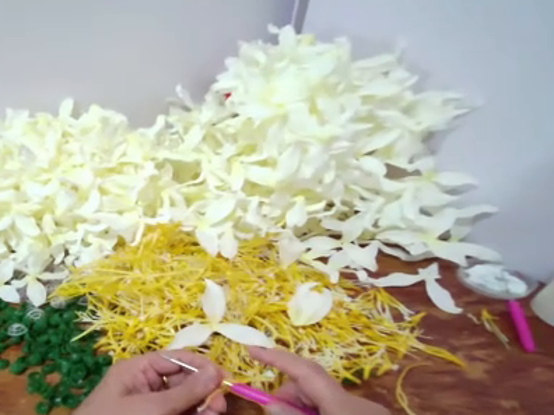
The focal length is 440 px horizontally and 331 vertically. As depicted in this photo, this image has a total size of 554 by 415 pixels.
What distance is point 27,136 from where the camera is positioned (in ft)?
1.380

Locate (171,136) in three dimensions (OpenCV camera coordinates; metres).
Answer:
(-0.122, -0.108, 0.499)

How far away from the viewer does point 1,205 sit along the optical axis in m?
0.396

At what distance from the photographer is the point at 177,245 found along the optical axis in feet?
1.450

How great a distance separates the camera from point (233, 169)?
0.477 m

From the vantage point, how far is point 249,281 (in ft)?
1.347

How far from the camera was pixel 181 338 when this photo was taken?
1.067 feet

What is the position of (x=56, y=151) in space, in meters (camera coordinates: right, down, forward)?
(-0.229, -0.081, 0.426)

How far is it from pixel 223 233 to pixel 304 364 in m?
0.218

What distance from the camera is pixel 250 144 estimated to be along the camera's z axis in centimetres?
51.9

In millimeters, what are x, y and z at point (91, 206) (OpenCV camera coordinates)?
(-181, -2, 402)

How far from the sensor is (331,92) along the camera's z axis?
1.478 ft

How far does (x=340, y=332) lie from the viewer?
1.281 feet
